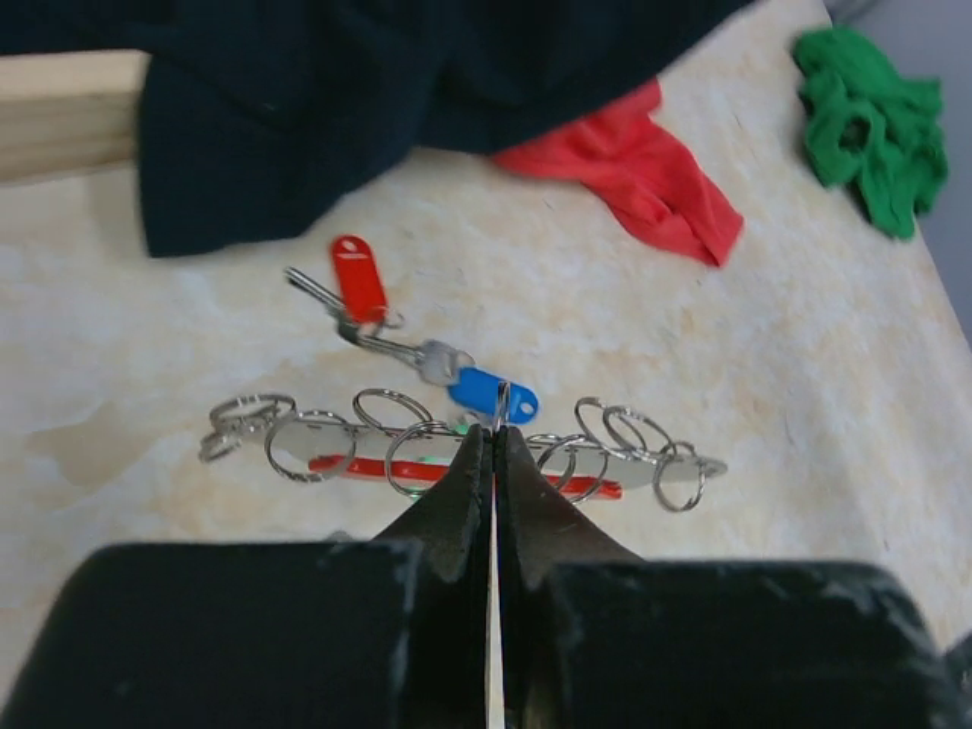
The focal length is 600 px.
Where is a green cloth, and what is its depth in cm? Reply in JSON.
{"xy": [875, 140], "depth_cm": 58.6}
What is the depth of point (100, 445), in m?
0.225
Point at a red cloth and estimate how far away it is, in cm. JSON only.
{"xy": [615, 151], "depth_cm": 37.7}
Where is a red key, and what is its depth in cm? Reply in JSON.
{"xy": [356, 269], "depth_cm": 29.4}
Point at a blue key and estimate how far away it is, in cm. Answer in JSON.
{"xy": [477, 388], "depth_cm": 30.6}
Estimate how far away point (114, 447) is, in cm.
22.7
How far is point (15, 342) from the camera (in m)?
0.221
